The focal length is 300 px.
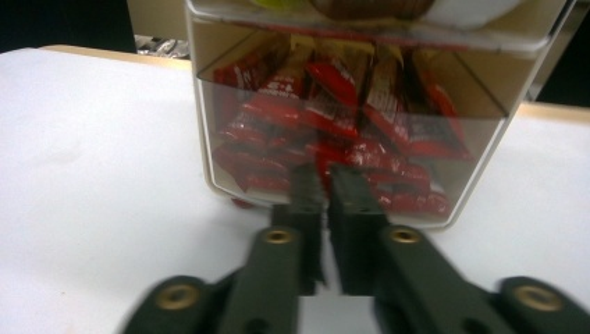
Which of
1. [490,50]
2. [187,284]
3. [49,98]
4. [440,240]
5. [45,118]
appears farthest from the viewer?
[49,98]

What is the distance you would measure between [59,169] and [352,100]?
19.8 cm

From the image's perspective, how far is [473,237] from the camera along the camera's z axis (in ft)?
0.560

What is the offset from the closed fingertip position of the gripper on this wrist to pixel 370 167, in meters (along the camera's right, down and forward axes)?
(0.021, -0.006, 0.006)

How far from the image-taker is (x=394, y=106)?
0.104 metres

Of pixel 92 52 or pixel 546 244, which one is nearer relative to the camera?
pixel 546 244

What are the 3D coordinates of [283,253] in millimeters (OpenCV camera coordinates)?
(-2, 18, 64)

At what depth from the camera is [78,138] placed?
0.226 metres

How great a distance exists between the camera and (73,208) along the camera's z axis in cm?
17.0

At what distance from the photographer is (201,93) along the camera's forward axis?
12.8 cm

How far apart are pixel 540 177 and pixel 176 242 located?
9.96 inches

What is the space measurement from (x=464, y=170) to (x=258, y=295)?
11.2 cm

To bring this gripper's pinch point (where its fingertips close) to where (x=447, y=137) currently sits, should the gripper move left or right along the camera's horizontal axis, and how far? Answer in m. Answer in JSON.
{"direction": "right", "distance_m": 0.054}

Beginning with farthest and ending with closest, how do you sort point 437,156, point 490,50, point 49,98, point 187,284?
point 49,98 → point 437,156 → point 490,50 → point 187,284

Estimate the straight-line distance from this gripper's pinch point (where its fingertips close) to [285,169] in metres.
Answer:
0.025

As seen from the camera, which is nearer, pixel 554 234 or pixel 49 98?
pixel 554 234

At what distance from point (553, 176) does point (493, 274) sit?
0.128m

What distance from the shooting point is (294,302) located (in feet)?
0.171

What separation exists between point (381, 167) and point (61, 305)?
0.145m

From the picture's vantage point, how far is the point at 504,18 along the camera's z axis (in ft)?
0.328

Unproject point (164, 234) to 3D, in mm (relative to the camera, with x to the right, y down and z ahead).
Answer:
(-68, 36, 159)

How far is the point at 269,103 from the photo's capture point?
130 mm

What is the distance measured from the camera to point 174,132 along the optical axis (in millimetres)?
241

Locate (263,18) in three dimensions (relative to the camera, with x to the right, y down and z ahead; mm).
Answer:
(-10, -50, 102)

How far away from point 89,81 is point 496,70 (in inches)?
13.78

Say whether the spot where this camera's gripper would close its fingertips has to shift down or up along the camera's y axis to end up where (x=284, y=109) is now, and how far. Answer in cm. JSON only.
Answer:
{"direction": "up", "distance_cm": 3.1}
